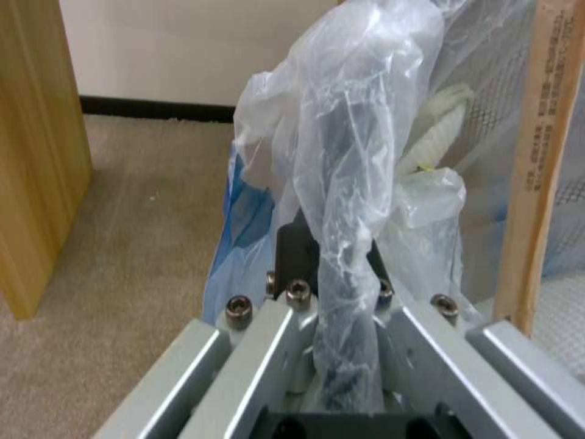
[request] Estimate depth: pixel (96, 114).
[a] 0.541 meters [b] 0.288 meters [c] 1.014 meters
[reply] c
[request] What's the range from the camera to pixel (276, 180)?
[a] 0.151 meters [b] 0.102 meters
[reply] a
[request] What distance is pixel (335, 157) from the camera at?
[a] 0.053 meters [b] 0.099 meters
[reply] b
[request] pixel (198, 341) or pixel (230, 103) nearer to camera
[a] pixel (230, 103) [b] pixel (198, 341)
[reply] b
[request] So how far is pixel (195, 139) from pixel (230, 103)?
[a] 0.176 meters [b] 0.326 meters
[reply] a
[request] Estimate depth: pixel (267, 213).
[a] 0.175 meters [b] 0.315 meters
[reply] a
